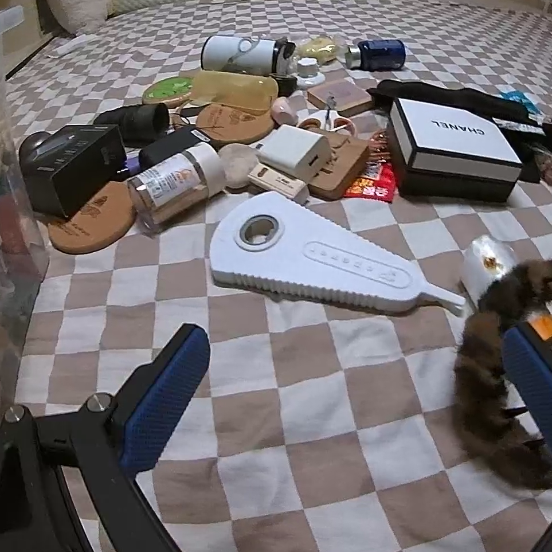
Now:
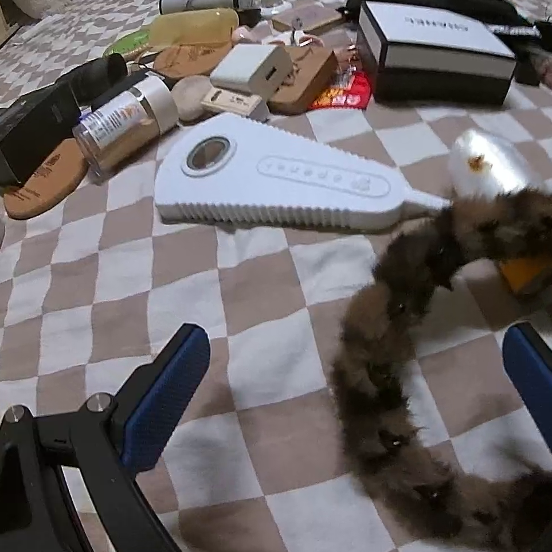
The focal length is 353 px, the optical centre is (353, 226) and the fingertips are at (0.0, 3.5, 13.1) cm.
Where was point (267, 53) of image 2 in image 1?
[313, 142]
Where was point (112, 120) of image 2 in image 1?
[168, 181]
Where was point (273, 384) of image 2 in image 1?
[314, 426]
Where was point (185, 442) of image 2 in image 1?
[240, 467]
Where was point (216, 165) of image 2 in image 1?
[267, 243]
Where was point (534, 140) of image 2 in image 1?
[529, 238]
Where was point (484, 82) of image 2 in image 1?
[492, 185]
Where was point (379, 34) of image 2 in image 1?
[410, 138]
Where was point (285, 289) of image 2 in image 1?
[324, 354]
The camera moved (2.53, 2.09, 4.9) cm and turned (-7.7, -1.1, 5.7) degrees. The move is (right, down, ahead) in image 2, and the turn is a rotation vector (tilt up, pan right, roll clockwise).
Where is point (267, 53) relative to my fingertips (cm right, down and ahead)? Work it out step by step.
Same point in image 1: (313, 142)
Lens distortion: too large to triangulate
Estimated depth ≈ 23.3 cm
Right of the camera ≈ -6.3 cm
Down from the camera ≈ -12.8 cm
Offset = (right, down, depth) - fingertips = (-6.3, -12.8, 23.3) - (0.0, 3.5, 13.1) = (-6.3, -16.3, 10.2) cm
Is that point where the fingertips would close? no
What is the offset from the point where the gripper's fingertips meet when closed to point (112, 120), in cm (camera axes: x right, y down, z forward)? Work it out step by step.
Same point in image 1: (168, 181)
Lens distortion: too large to triangulate
Estimated depth ≈ 20.2 cm
Right of the camera ≈ -17.3 cm
Down from the camera ≈ -7.6 cm
Offset = (right, down, depth) - fingertips = (-17.3, -7.6, 20.2) - (0.0, 3.5, 13.1) = (-17.3, -11.1, 7.1) cm
Is that point where the fingertips would close? no
